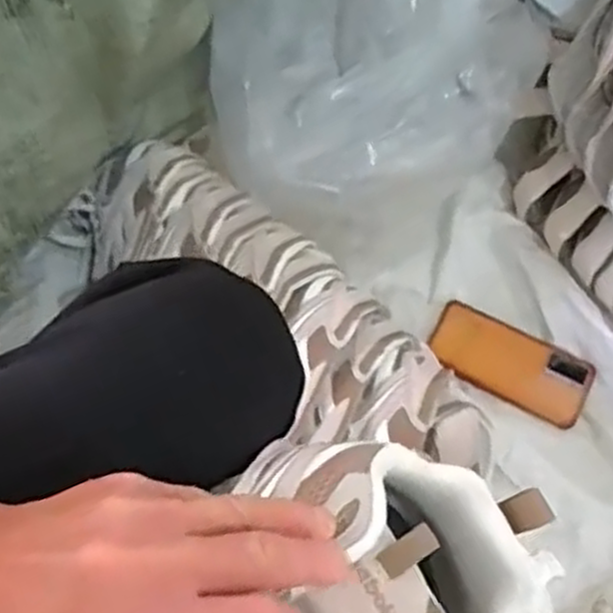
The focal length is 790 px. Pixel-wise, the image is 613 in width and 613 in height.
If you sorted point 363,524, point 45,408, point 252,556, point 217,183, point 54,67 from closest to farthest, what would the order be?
point 252,556 < point 363,524 < point 45,408 < point 54,67 < point 217,183

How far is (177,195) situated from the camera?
715mm

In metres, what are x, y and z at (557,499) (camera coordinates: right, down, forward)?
(0.238, 0.183, 0.741)

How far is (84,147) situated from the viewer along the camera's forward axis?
1.936ft

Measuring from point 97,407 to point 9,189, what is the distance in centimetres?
29.4

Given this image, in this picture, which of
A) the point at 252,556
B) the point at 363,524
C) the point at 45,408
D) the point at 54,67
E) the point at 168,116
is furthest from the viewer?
the point at 168,116

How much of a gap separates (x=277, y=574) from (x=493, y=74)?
2.020 ft

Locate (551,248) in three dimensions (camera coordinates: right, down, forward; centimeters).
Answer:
(26.5, -6.3, 85.0)

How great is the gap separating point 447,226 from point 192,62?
30.8 centimetres

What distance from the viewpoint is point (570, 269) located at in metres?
0.842

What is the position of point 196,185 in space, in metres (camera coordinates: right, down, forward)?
(-0.099, -0.109, 0.722)

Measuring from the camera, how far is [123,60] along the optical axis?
542 millimetres

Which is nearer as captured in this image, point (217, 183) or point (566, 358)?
point (217, 183)

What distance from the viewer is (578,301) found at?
2.744 feet

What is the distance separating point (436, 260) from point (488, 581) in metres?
0.549

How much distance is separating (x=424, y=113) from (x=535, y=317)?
0.924ft

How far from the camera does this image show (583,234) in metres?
0.819

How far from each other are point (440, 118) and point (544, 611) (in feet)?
1.435

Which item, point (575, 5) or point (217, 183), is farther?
point (575, 5)

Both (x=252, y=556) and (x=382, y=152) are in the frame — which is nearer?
(x=252, y=556)

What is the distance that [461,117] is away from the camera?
0.718m

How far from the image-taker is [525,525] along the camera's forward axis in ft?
1.116

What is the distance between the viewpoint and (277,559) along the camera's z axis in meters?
0.253
